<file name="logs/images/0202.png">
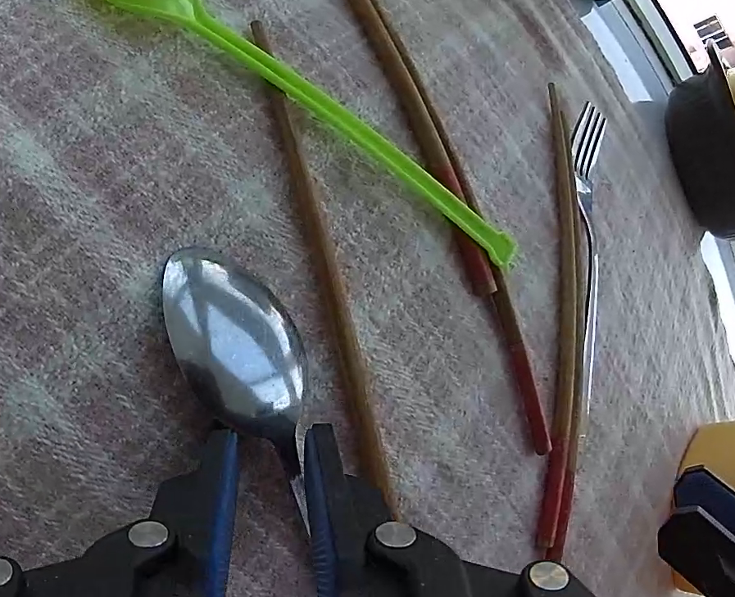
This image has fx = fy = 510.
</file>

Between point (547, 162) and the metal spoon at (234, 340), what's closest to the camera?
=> The metal spoon at (234, 340)
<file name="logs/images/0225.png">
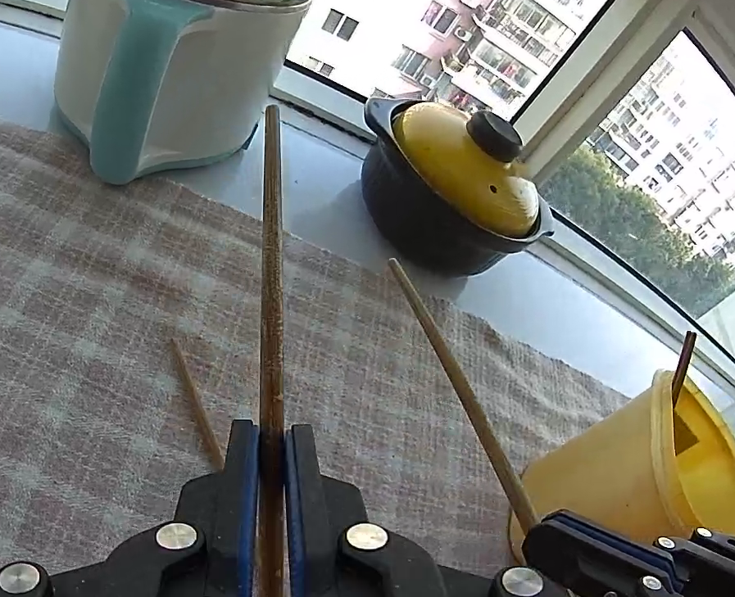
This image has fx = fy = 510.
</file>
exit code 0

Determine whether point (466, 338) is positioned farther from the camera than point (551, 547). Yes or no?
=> Yes
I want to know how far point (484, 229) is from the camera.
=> Approximately 14.7 inches
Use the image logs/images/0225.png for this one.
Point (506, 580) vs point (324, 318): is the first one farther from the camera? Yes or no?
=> No
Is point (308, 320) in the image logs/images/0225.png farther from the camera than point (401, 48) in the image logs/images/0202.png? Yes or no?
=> Yes
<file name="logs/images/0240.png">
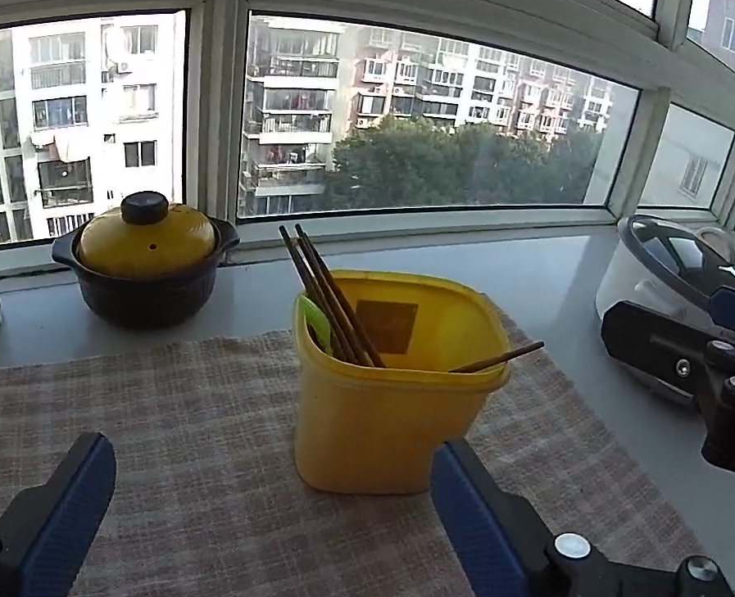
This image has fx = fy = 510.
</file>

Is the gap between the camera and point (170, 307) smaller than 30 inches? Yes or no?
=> Yes
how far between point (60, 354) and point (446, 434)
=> Approximately 14.6 inches
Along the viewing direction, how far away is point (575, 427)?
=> Approximately 19.2 inches
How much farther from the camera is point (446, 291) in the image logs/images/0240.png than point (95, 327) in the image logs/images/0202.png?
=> 11.4 inches
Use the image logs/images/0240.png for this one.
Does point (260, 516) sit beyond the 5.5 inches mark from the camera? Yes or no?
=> Yes
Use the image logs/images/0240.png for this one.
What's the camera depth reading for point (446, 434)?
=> Approximately 13.3 inches
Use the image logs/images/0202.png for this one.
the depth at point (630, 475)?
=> Approximately 9.6 inches
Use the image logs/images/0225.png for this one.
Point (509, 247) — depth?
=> Approximately 15.6 inches
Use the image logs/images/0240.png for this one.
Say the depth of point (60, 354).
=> Approximately 17.0 inches
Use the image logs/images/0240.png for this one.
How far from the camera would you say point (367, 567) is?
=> Approximately 12.9 inches
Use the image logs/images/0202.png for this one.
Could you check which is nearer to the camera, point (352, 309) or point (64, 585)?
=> Point (64, 585)
